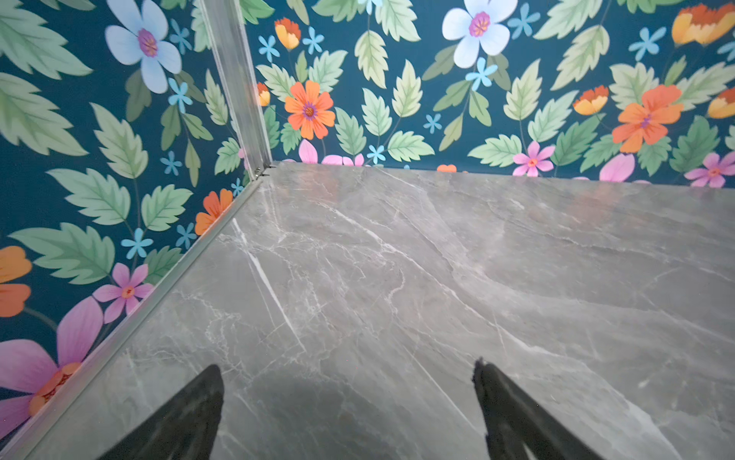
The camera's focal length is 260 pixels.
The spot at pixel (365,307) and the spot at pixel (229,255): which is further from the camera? The spot at pixel (229,255)
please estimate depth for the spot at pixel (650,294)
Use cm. 23.3 cm
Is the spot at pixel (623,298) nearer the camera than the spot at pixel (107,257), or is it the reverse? The spot at pixel (623,298)
